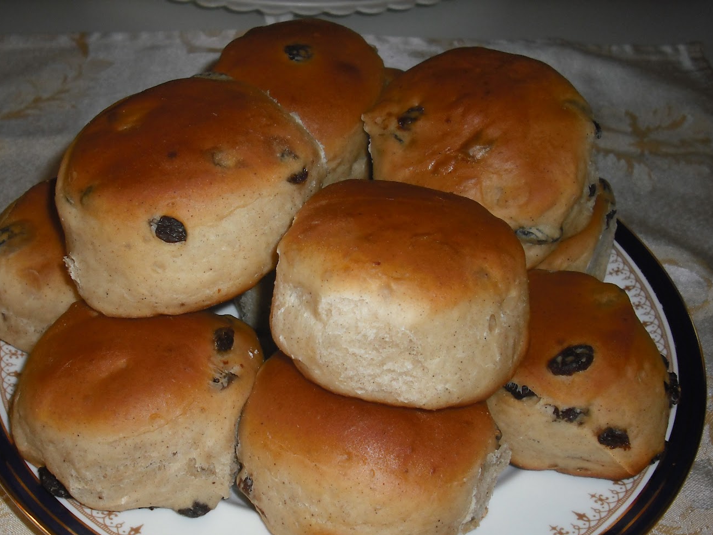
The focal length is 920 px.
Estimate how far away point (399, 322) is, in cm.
28.0
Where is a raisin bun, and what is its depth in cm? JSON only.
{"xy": [363, 476], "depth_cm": 29.5}
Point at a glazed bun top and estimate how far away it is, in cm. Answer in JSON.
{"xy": [183, 155], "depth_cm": 30.7}
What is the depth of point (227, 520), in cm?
32.6
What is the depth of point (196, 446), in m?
0.32
